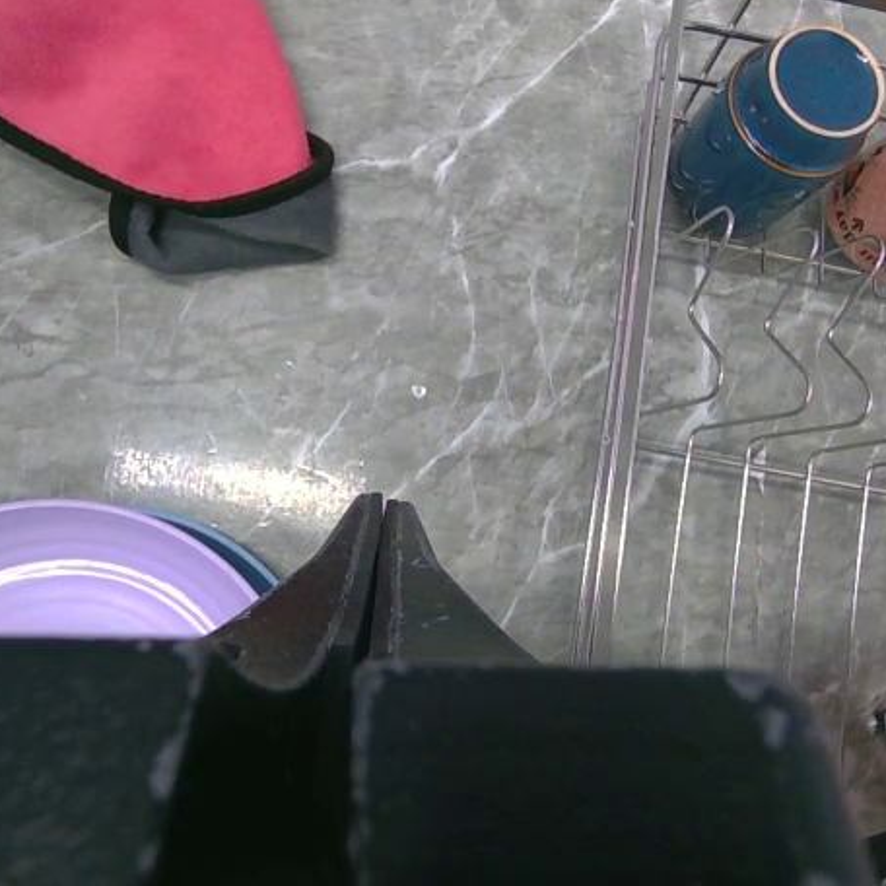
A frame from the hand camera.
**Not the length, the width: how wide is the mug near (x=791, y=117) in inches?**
around 2.4 inches

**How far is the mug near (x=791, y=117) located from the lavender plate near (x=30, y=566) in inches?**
around 13.8 inches

